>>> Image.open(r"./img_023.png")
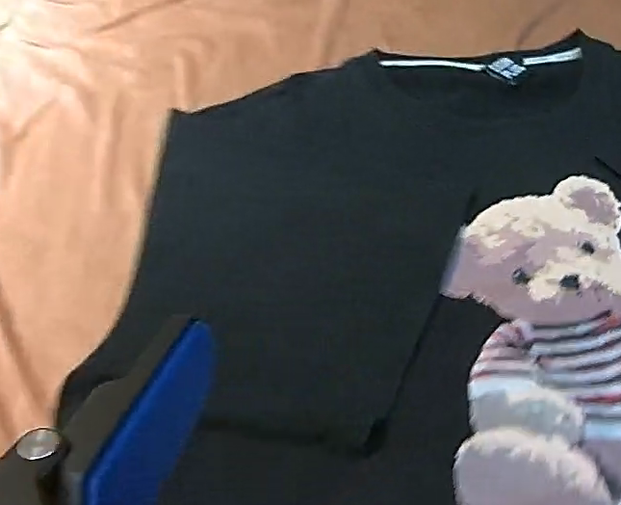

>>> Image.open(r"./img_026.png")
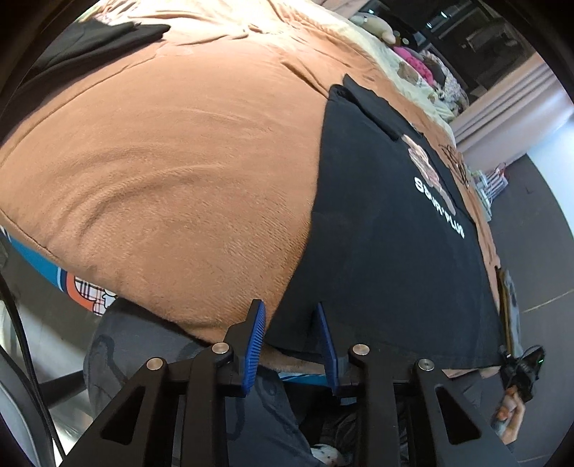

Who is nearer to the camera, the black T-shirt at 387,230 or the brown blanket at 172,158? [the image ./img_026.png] The brown blanket
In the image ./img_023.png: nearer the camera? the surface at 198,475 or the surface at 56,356 The surface at 198,475
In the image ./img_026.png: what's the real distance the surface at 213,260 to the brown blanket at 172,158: Roughly 7.3 centimetres
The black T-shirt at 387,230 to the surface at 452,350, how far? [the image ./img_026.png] Roughly 18.1 centimetres
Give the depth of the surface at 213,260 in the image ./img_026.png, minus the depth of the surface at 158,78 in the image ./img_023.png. -35.8 centimetres
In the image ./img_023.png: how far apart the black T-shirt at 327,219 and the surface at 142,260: Roughly 11.6 centimetres
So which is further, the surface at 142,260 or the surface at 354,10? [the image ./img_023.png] The surface at 354,10
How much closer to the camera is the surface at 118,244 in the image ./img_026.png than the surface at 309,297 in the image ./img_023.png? 23.7 centimetres
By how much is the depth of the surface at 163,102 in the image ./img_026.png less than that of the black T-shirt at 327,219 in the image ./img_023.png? 22.5 centimetres
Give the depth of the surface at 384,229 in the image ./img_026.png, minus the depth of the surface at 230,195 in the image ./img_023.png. -17.8 centimetres
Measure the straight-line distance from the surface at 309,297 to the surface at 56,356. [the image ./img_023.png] Roughly 15.1 centimetres
